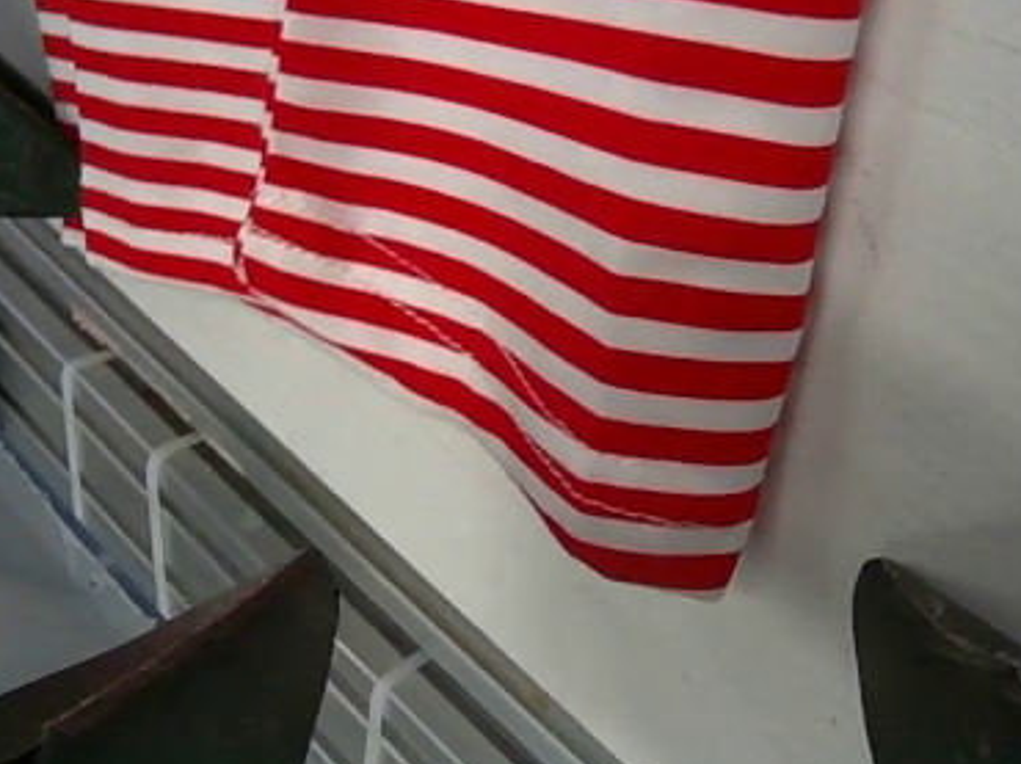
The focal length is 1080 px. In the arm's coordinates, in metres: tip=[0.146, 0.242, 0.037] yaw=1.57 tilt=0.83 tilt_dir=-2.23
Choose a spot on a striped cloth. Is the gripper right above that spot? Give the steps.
Striped cloth: pixel (456, 75)
Spot straight below the gripper: (635, 562)
Error right in the picture: about -0.039 m
Error up in the picture: about 0.064 m
Picture right, in the arm's axes = (cos(yaw), sin(yaw)) = (cos(1.57), sin(1.57)) = (0.001, 1.000)
Picture up, in the arm's axes = (-sin(yaw), cos(yaw)) = (-1.000, 0.001)
Move = error right * picture right + error up * picture up = -0.039 * (0.001, 1.000) + 0.064 * (-1.000, 0.001) = (-0.064, -0.039) m
Target = tip + move = (0.146, 0.242) + (-0.064, -0.039) = (0.082, 0.203) m
Length of the move = sqrt((-0.064)^2 + (-0.039)^2) = 0.075 m
Lined up (within 0.02 m)? 0.075 >= 0.02, so no
